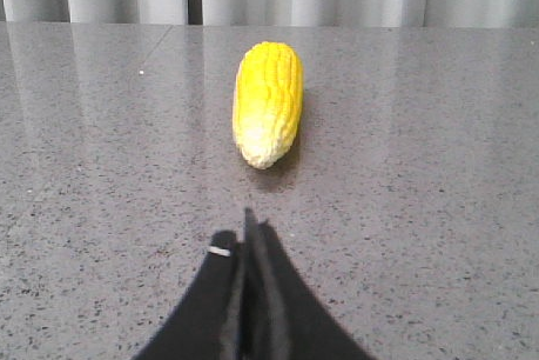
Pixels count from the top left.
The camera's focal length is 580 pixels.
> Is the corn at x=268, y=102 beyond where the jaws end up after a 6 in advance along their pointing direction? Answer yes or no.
Yes
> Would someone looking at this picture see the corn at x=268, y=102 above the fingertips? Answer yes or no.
Yes
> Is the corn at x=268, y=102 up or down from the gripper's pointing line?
Down
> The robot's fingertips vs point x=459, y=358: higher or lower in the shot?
Higher
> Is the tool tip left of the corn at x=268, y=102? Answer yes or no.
Yes
